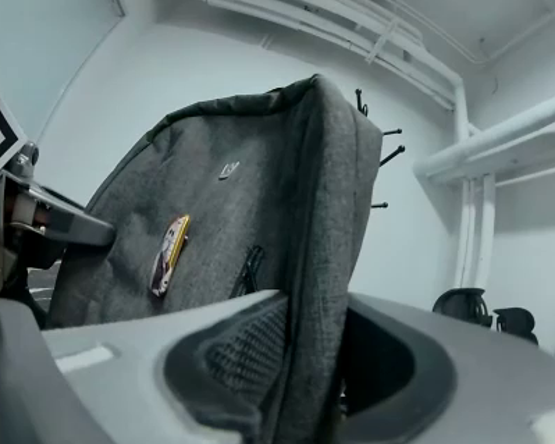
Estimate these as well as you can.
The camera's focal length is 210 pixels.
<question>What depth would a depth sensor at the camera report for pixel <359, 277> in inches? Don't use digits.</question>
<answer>Fifty-six inches.</answer>
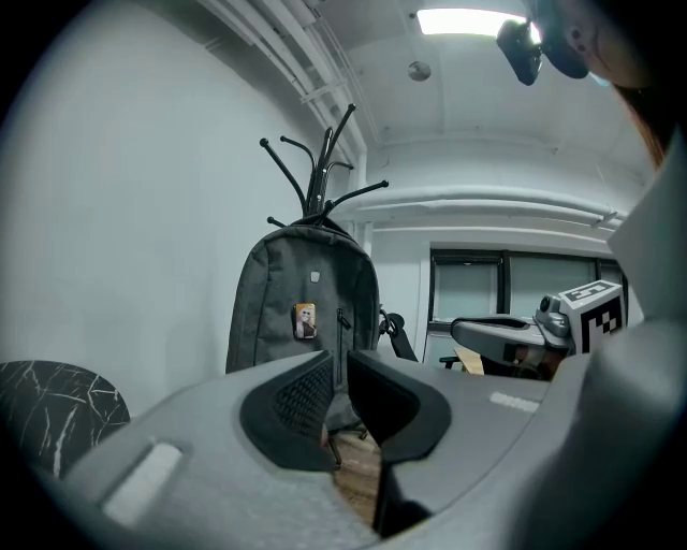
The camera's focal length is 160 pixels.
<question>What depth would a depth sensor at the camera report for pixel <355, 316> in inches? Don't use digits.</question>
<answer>Fourteen inches.</answer>
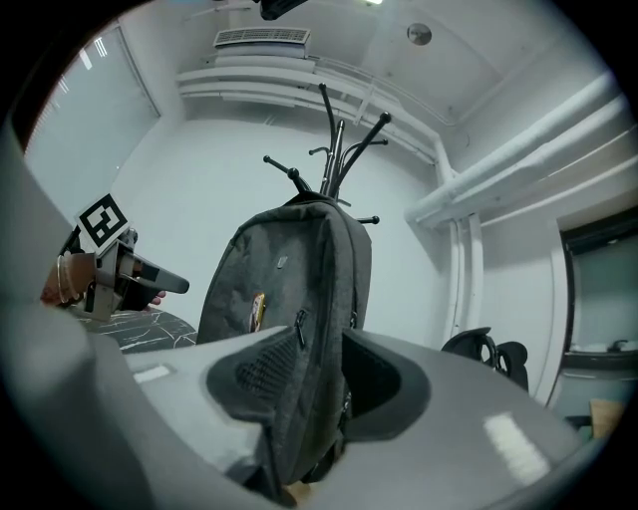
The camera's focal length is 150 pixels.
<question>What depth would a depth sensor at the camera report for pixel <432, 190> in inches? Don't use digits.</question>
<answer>Fifty-nine inches.</answer>
